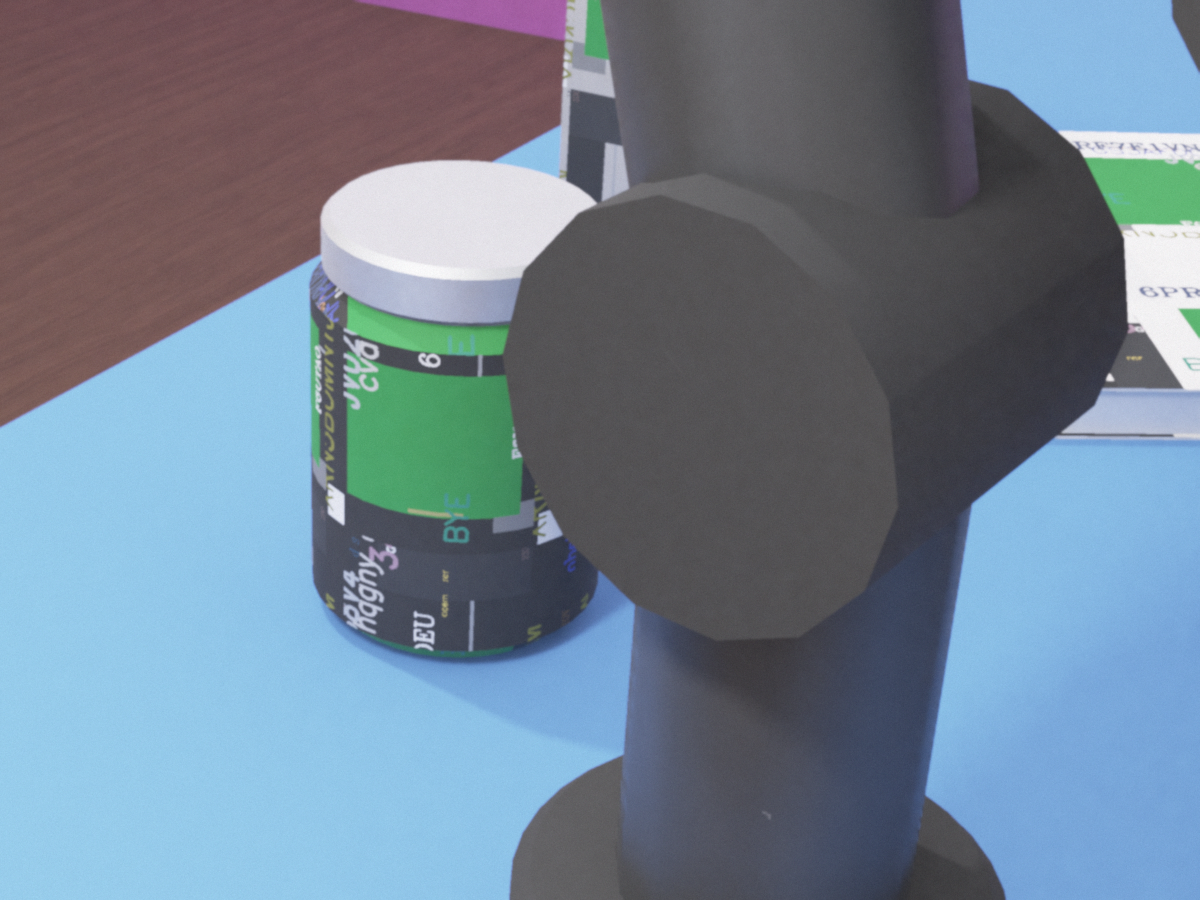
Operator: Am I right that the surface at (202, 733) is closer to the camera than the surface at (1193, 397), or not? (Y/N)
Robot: Y
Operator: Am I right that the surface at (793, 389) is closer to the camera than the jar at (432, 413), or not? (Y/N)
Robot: Y
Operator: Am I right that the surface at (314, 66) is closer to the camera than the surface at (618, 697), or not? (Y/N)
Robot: N
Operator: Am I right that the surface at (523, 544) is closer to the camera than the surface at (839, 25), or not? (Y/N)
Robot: N
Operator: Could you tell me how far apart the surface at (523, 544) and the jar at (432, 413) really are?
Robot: ~45 mm
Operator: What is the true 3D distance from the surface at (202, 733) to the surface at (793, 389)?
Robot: ~242 mm
